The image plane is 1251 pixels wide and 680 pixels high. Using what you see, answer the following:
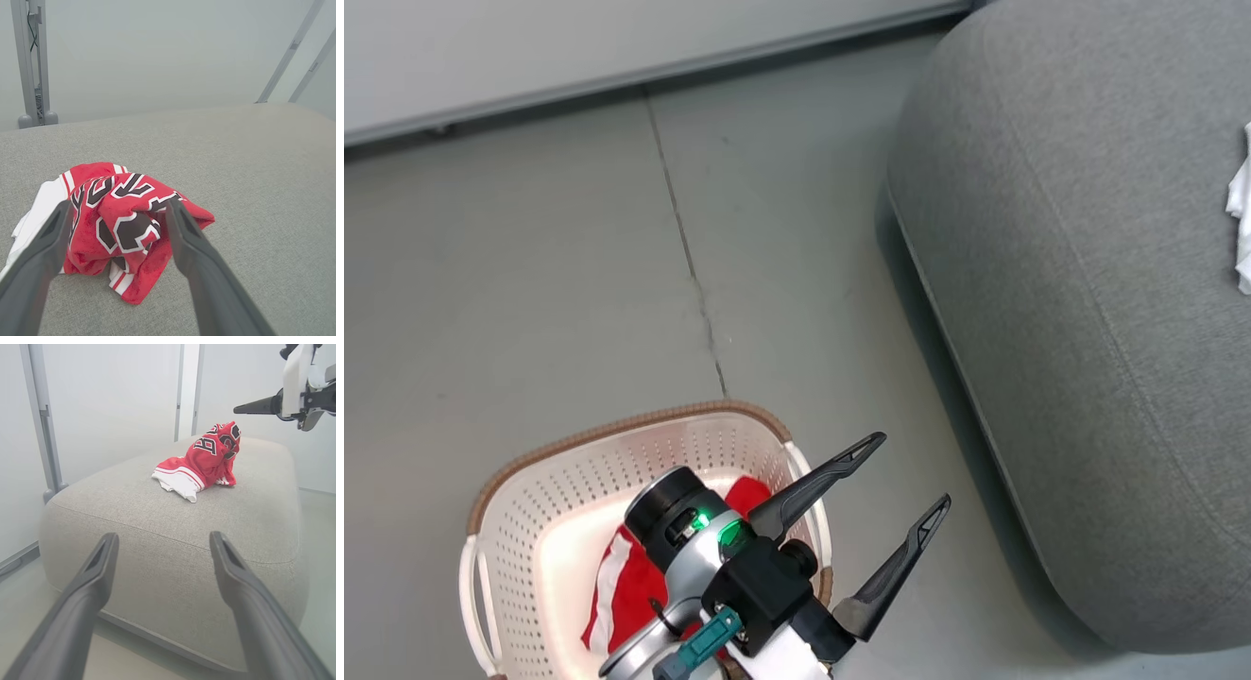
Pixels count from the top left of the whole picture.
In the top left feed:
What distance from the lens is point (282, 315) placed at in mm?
268

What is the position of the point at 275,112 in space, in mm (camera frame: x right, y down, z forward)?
(274, -146, 677)

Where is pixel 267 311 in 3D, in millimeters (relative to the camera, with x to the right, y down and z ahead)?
(101, 150, 265)

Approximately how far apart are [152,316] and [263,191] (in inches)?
10.67

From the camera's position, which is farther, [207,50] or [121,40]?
[207,50]

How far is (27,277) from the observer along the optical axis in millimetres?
60

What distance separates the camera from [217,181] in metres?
0.387

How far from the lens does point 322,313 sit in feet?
0.948

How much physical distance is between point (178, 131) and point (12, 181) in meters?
0.311

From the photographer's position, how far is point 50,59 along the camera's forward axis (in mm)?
541

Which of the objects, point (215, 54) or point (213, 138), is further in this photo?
point (215, 54)

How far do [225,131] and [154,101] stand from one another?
1.399 ft

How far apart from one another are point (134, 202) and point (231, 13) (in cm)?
85.7

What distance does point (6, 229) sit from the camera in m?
0.220

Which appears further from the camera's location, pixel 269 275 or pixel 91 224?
pixel 269 275

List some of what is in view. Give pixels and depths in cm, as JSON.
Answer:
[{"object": "clothing", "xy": [126, 210], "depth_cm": 14.0}]

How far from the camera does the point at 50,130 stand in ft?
1.239

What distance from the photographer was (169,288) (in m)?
0.239
